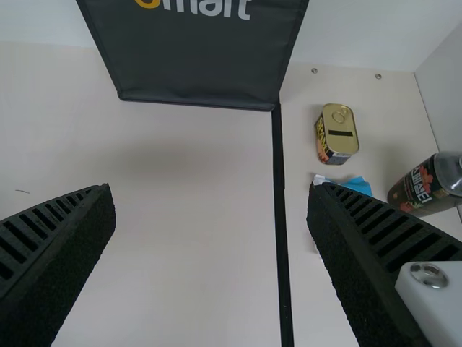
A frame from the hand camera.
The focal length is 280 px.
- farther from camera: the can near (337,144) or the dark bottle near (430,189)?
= can
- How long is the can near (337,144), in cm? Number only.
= 10.6
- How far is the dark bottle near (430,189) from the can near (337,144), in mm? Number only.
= 145
